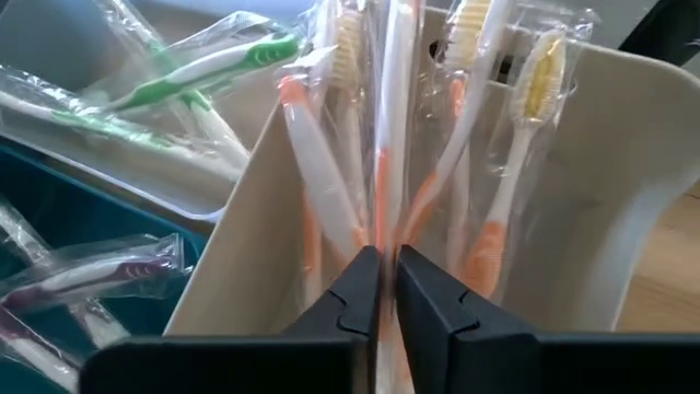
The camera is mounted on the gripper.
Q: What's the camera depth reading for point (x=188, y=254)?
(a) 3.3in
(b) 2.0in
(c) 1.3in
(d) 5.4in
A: (d) 5.4in
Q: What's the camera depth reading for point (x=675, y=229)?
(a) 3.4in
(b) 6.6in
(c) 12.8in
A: (b) 6.6in
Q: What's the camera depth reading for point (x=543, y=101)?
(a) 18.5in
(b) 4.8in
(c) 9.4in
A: (b) 4.8in
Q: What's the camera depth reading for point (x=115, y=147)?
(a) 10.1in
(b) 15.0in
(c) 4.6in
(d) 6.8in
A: (d) 6.8in
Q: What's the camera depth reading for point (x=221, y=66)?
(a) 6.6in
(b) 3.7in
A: (a) 6.6in
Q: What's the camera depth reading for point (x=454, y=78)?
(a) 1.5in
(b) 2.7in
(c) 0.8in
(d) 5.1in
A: (d) 5.1in
